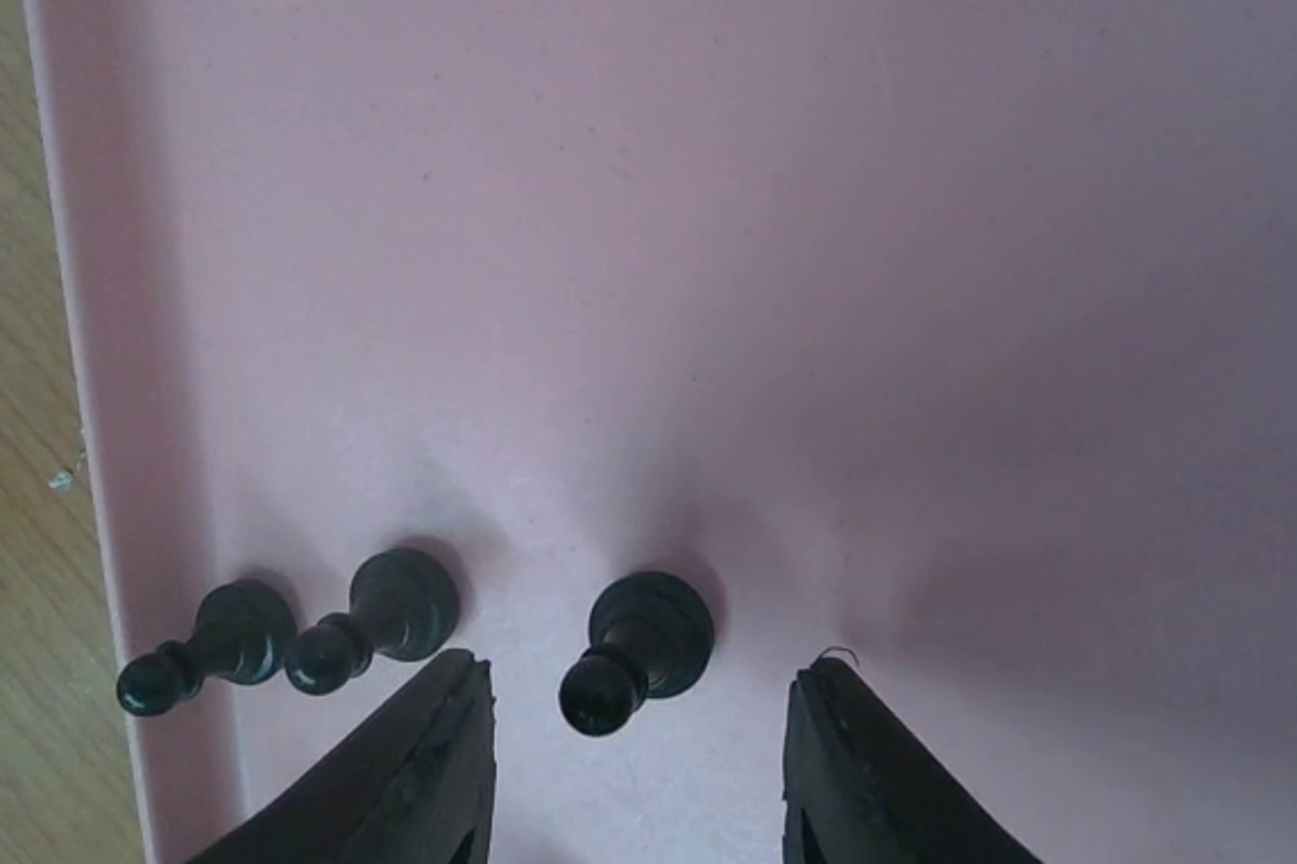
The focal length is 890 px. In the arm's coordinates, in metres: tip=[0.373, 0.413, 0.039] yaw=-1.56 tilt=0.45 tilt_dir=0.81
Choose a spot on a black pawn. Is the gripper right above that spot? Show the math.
Black pawn: pixel (649, 629)
Spot straight below the gripper: (648, 703)
Error right in the picture ~ -0.004 m
Error up in the picture ~ 0.004 m
Picture right, in the arm's axes = (cos(yaw), sin(yaw)) = (cos(-1.56), sin(-1.56)) = (0.011, -1.000)
Picture up, in the arm's axes = (-sin(yaw), cos(yaw)) = (1.000, 0.011)
Move = error right * picture right + error up * picture up = -0.004 * (0.011, -1.000) + 0.004 * (1.000, 0.011) = (0.004, 0.004) m
Goal = tip + move = (0.373, 0.413) + (0.004, 0.004) = (0.377, 0.417) m
Length of the move = sqrt(0.004**2 + 0.004**2) = 0.006 m
Lined up (within 0.02 m)? 0.006 < 0.02, so yes
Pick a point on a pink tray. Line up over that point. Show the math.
Pink tray: pixel (776, 248)
Spot straight below the gripper: (648, 703)
Error right in the picture ~ 0.010 m
Error up in the picture ~ 0.049 m
Picture right, in the arm's axes = (cos(yaw), sin(yaw)) = (cos(-1.56), sin(-1.56)) = (0.011, -1.000)
Picture up, in the arm's axes = (-sin(yaw), cos(yaw)) = (1.000, 0.011)
Move = error right * picture right + error up * picture up = 0.010 * (0.011, -1.000) + 0.049 * (1.000, 0.011) = (0.049, -0.009) m
Goal = tip + move = (0.373, 0.413) + (0.049, -0.009) = (0.422, 0.404) m
Length of the move = sqrt(0.049**2 + (-0.009)**2) = 0.050 m
Lined up before moving (within 0.02 m)? 0.050 >= 0.02, so no
